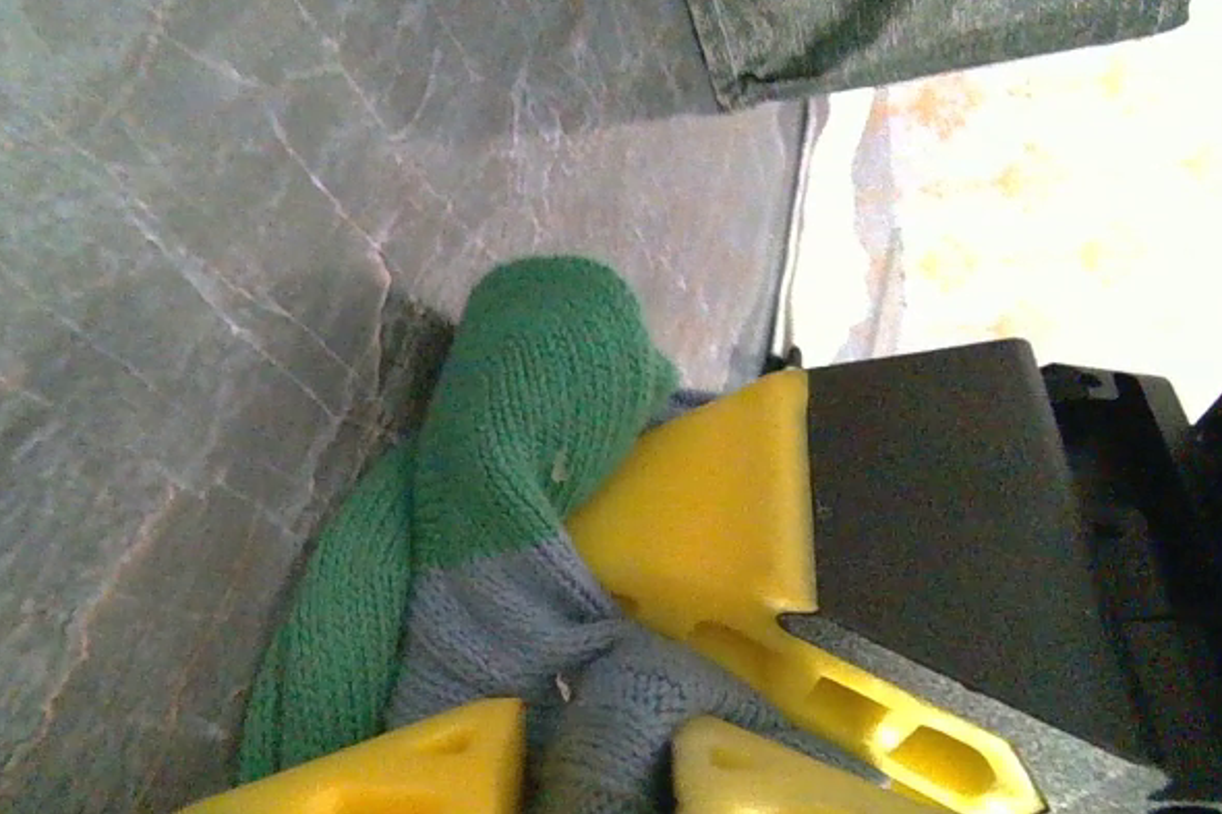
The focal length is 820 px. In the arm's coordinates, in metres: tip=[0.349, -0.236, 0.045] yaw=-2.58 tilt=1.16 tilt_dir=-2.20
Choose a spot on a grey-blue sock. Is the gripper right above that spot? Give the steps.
Grey-blue sock: pixel (522, 583)
Spot straight below the gripper: (362, 713)
Error right in the picture ≈ -0.001 m
Error up in the picture ≈ 0.021 m
Picture right, in the arm's axes = (cos(yaw), sin(yaw)) = (cos(-2.58), sin(-2.58)) = (-0.846, -0.533)
Picture up, in the arm's axes = (-sin(yaw), cos(yaw)) = (0.533, -0.846)
Move = error right × picture right + error up × picture up = -0.001 × (-0.846, -0.533) + 0.021 × (0.533, -0.846) = (0.012, -0.017) m
Target = tip + move = (0.349, -0.236) + (0.012, -0.017) = (0.361, -0.253) m
Distance to move = √(0.012² + (-0.017)²) = 0.021 m
Lined up (within 0.02 m)? 0.021 ≥ 0.02, so no
